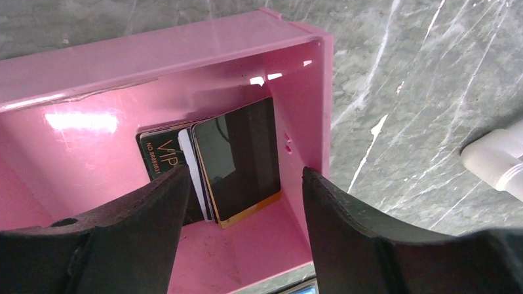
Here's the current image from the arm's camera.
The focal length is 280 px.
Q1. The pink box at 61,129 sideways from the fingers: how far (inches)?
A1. 4.2 inches to the left

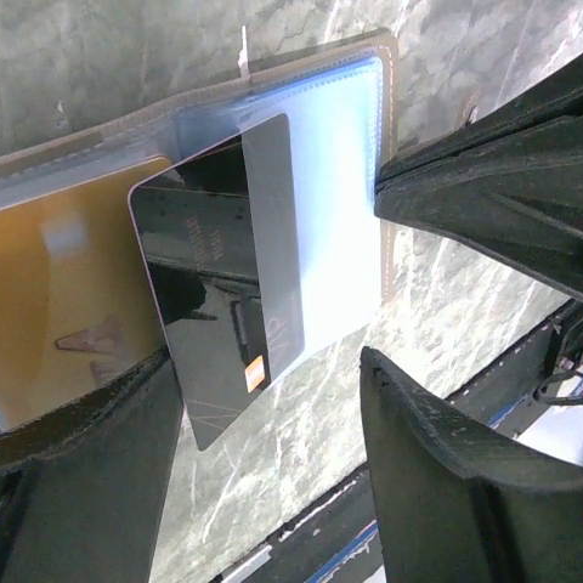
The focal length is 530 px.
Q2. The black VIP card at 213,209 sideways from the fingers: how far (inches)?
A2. 0.5 inches to the left

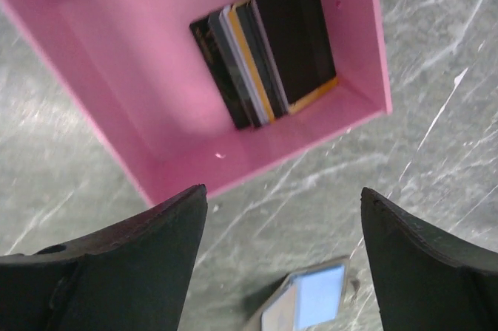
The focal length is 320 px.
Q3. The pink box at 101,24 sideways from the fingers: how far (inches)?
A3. 4.5 inches to the left

